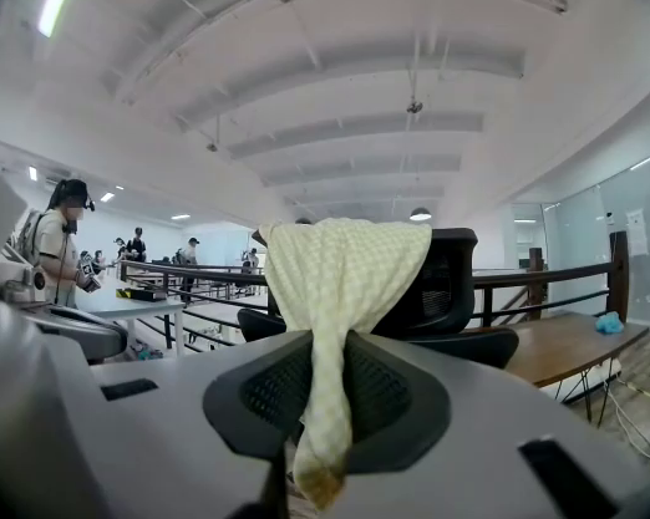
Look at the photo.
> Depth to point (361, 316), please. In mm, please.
109mm from the camera.
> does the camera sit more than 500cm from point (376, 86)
no
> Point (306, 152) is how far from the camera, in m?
I'd say 3.850m.
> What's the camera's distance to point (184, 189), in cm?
Estimated at 344.7cm.
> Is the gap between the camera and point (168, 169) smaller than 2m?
no
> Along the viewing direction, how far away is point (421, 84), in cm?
The depth is 184.4cm.
